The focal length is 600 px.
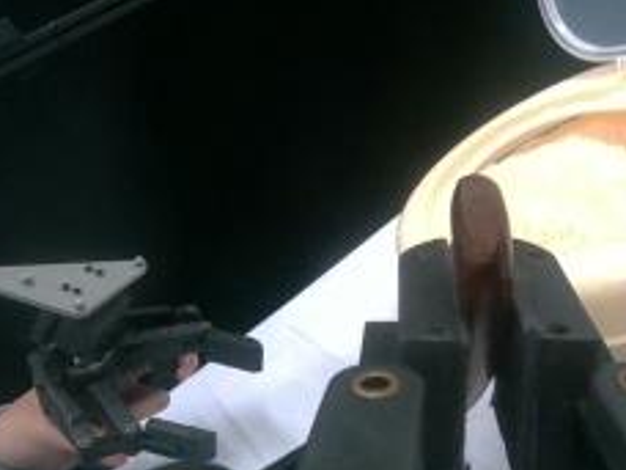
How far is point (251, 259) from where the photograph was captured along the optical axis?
50.91 inches

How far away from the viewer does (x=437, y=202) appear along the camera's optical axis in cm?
28.1

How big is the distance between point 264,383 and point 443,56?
112.0 cm

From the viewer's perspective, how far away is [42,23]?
111.0cm

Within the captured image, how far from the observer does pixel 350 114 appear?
1352mm

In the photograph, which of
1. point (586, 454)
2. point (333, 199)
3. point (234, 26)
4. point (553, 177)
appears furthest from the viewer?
point (333, 199)

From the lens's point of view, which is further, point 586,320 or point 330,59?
point 330,59

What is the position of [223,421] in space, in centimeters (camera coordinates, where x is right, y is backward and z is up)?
(-7.2, -51.3, -15.6)

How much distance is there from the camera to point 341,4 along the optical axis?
131.0 cm

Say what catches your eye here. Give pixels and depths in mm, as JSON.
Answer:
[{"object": "spoon", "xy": [476, 254], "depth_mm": 89}]

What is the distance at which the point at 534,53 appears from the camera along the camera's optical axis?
1.510 meters

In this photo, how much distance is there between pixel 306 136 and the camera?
4.317 ft

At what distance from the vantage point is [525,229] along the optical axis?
24.7 centimetres

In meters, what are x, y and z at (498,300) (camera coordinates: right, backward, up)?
(0.028, -0.088, -0.010)

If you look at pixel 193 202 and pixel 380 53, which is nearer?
pixel 193 202

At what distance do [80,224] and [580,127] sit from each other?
1.024 meters

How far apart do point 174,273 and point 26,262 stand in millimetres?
246

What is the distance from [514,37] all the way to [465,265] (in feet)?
5.133
